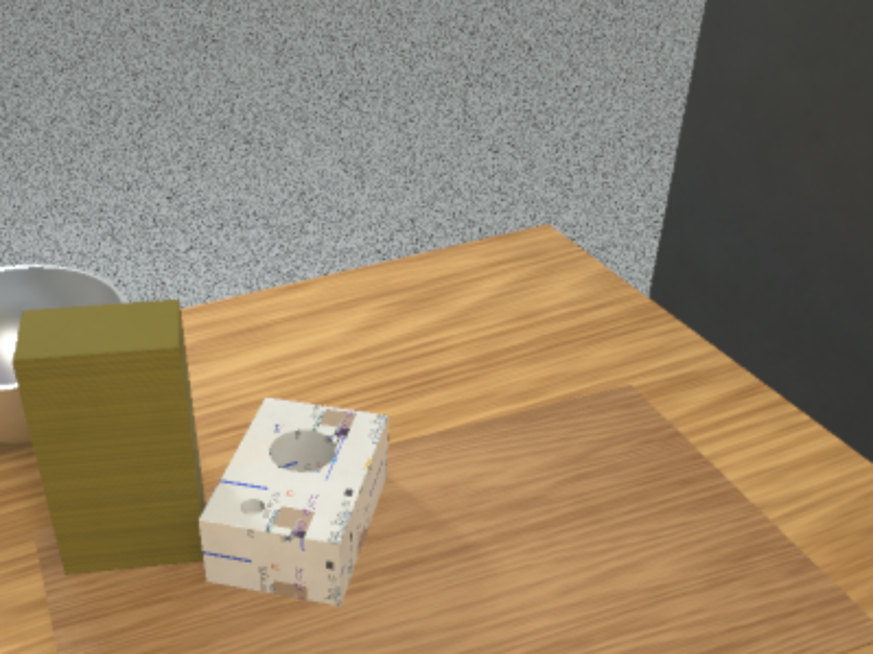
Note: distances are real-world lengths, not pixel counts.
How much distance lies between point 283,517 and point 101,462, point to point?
10.1 cm
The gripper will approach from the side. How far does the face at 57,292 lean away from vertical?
10 degrees
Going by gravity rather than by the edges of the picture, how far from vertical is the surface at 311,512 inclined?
90 degrees
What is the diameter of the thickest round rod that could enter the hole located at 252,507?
1.4 cm
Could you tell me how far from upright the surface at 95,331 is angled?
90 degrees
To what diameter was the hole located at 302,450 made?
4.0 cm
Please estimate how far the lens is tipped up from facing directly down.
58 degrees
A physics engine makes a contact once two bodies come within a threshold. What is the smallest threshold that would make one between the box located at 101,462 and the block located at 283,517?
0.5 cm
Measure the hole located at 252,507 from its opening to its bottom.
0.9 cm
